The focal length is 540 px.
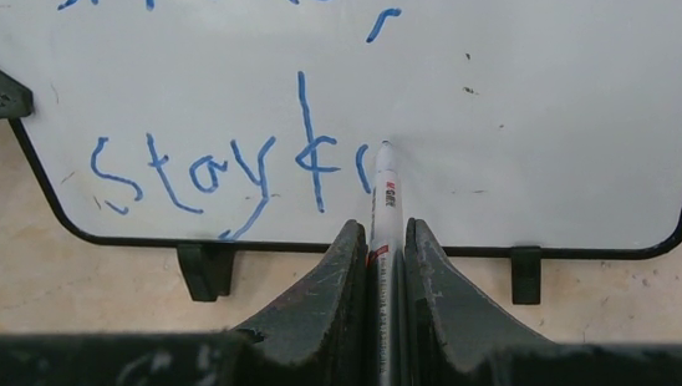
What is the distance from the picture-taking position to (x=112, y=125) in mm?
258

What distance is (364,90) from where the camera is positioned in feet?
0.72

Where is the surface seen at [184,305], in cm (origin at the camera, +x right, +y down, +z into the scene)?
(-8.0, 5.8, 29.7)

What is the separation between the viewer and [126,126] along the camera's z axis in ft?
0.84

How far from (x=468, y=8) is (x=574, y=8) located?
1.50 inches

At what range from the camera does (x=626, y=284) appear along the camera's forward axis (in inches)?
9.87

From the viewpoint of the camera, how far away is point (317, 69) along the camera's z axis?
0.22 meters

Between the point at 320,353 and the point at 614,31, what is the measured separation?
6.76 inches

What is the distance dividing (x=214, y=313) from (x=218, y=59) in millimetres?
135

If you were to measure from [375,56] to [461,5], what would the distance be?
39 mm

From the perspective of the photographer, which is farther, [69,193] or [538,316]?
[69,193]

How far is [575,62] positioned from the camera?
0.627 feet

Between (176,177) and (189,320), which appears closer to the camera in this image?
(176,177)

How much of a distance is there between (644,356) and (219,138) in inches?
9.15

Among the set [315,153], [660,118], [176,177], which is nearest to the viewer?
[660,118]

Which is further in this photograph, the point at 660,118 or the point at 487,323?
the point at 660,118

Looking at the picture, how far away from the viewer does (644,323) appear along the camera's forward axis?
0.24 metres

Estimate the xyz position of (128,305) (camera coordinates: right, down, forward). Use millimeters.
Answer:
(-111, 59, 303)

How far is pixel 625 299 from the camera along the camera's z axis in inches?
9.78

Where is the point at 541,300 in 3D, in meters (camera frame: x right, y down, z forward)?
(0.099, 0.053, 0.258)

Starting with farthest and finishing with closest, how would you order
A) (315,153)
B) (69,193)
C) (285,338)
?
1. (69,193)
2. (315,153)
3. (285,338)

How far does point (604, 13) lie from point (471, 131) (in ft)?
0.22

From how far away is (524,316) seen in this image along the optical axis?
0.845ft
